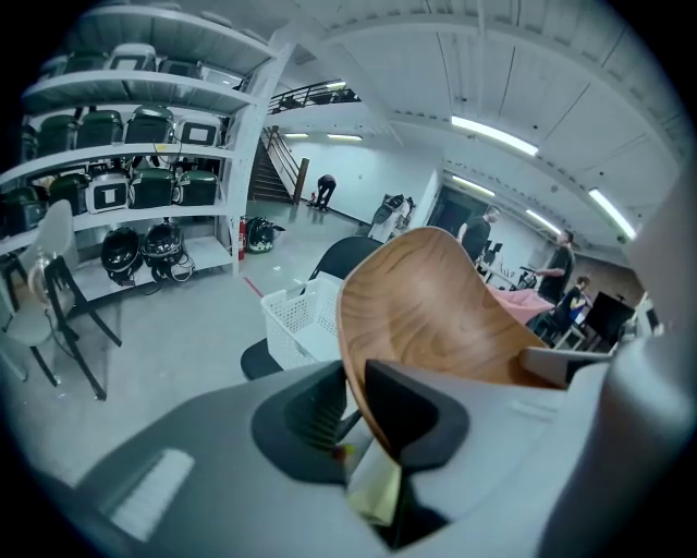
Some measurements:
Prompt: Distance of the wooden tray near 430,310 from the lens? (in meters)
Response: Somewhere near 0.18 metres.

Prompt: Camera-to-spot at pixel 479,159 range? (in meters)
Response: Roughly 2.66 metres.

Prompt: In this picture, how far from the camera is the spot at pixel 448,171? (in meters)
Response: Roughly 3.89 metres from the viewpoint.

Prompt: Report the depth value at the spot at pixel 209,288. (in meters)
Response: Looks like 1.07 metres.

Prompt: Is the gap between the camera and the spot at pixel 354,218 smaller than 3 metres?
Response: no

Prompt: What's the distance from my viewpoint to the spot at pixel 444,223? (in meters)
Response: Approximately 5.68 metres.

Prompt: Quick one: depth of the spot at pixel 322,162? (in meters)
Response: The depth is 4.59 metres.

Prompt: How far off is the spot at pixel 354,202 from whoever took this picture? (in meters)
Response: Depth: 4.47 metres.

